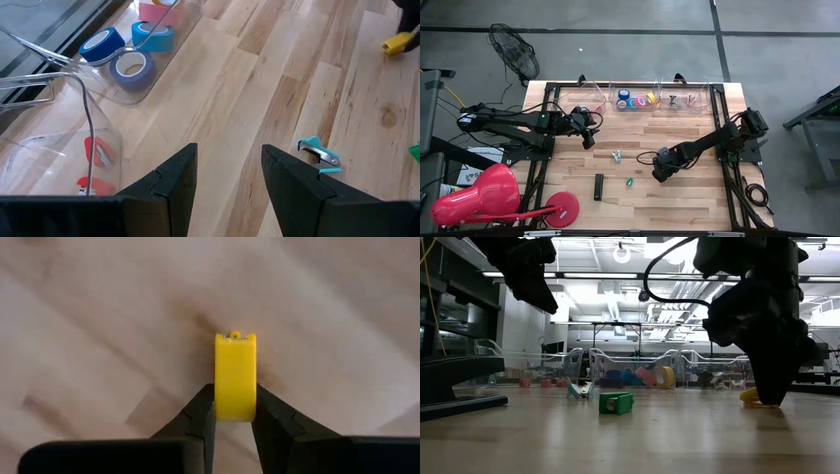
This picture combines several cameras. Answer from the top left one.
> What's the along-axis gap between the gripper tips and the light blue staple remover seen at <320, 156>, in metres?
Roughly 0.128 metres
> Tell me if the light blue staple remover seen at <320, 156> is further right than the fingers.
Yep
